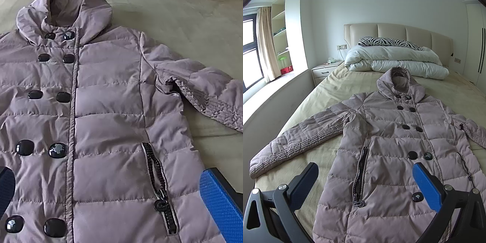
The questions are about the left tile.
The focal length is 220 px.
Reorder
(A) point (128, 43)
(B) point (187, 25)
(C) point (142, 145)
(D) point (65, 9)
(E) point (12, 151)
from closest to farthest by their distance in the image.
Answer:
(E) point (12, 151) → (C) point (142, 145) → (A) point (128, 43) → (D) point (65, 9) → (B) point (187, 25)

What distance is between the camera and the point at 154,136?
363mm

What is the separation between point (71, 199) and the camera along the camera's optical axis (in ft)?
0.87

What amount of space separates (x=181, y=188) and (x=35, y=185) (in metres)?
0.20

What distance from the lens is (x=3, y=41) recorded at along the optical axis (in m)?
0.47

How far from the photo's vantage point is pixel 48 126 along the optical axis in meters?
0.33

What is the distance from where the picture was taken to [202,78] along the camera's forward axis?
1.374 ft

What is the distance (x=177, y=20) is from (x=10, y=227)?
722 millimetres

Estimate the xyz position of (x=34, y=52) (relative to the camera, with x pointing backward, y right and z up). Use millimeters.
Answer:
(-459, -195, 154)

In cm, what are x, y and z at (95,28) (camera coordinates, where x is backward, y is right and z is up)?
(-50.3, -6.2, 22.3)

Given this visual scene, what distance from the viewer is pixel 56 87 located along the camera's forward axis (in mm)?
402

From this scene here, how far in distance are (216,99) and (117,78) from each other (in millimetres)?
197

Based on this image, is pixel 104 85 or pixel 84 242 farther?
pixel 104 85

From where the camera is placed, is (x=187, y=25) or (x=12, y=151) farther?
(x=187, y=25)

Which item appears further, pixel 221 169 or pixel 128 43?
pixel 128 43

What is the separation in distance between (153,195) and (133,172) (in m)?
0.04

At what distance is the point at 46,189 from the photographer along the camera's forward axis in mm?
265

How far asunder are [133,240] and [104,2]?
1.991ft

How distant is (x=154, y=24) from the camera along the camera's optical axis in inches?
25.11

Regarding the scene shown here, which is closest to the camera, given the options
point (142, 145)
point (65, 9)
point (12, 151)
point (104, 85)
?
point (12, 151)

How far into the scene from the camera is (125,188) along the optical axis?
28.4 centimetres

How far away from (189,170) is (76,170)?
0.16 metres

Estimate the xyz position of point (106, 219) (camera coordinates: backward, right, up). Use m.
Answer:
(-0.250, -0.016, -0.118)
